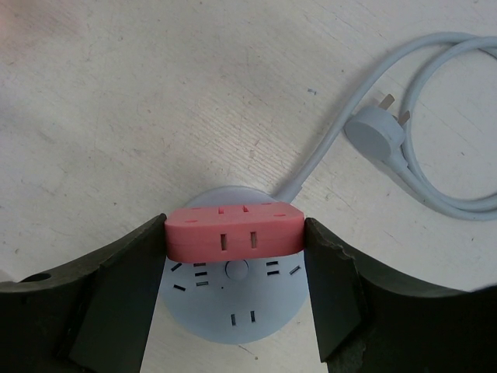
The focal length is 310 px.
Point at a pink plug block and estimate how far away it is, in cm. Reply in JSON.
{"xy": [233, 231], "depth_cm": 12.8}
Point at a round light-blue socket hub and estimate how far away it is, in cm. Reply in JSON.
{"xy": [233, 303], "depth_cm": 19.1}
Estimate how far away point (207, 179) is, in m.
0.21
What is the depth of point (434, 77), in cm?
22.9
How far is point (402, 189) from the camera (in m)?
0.23
